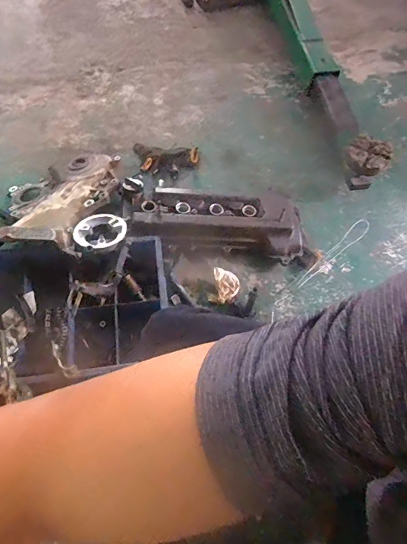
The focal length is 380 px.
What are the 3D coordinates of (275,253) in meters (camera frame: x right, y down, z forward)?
(0.184, -0.046, 0.984)

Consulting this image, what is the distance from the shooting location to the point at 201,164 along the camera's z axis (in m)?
1.126

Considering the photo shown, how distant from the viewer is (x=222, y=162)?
1.135 metres

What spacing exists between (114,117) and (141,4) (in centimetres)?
57.0

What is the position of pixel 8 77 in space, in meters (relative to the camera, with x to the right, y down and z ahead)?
(-0.647, -0.643, 1.265)

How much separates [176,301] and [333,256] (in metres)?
0.440

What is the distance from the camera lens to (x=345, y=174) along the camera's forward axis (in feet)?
3.494

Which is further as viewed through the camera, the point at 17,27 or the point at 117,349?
the point at 17,27

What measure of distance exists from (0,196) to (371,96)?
1193 millimetres

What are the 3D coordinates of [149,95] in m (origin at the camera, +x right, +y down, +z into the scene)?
(-0.182, -0.594, 1.288)

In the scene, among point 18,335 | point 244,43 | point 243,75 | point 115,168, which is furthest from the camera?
point 244,43

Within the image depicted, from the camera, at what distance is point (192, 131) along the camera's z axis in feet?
3.809

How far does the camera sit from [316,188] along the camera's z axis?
1125 millimetres

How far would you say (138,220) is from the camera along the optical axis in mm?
912

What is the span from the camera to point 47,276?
0.856 m

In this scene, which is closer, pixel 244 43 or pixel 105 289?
pixel 105 289

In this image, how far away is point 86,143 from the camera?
1.112 m

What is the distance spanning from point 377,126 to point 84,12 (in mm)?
1131

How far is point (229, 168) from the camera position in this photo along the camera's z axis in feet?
3.709

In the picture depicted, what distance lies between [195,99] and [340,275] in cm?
72.2

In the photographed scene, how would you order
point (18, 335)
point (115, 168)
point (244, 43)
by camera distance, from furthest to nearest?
point (244, 43), point (115, 168), point (18, 335)

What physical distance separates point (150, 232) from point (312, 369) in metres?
0.809

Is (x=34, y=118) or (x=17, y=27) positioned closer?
(x=34, y=118)
